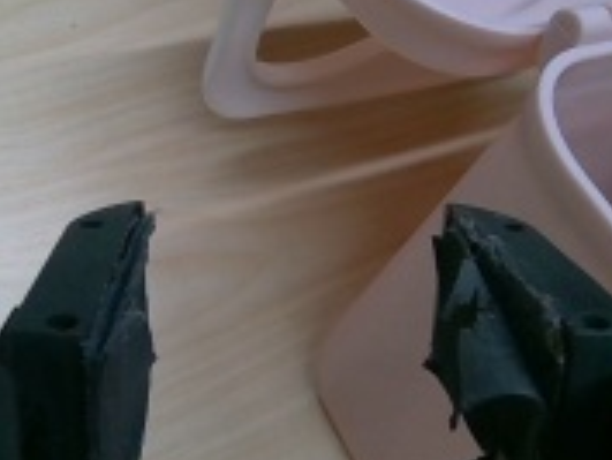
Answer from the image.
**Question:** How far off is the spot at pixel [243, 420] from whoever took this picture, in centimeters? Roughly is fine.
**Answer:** About 22 centimeters.

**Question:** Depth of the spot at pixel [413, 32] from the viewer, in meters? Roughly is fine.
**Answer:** About 0.16 meters.

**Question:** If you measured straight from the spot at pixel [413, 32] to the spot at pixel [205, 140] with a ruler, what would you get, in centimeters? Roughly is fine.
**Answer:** About 13 centimeters.

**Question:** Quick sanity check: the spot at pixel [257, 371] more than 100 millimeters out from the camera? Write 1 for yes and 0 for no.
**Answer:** 1

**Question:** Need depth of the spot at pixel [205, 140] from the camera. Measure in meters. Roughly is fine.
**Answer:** About 0.28 meters.

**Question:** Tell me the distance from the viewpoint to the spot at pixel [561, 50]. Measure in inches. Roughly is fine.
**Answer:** About 6 inches.

